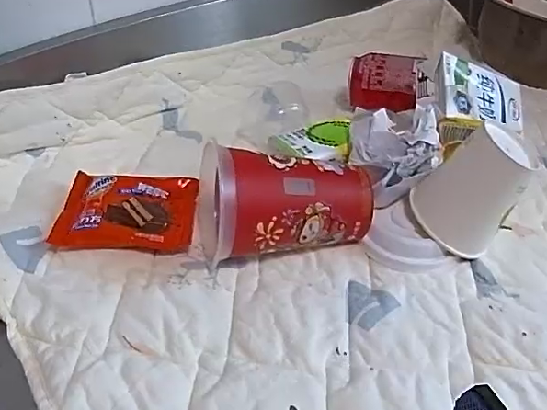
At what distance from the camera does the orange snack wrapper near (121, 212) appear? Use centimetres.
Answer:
Close to 42.5 cm.
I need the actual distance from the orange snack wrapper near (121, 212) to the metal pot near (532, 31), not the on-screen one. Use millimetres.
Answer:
544 mm
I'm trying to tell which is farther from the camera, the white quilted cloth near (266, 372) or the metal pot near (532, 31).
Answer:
Farther: the metal pot
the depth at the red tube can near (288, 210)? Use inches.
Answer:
14.7 in.
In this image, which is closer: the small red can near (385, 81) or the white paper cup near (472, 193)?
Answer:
The white paper cup sits closer.
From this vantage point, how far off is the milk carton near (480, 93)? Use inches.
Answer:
Roughly 18.5 in.
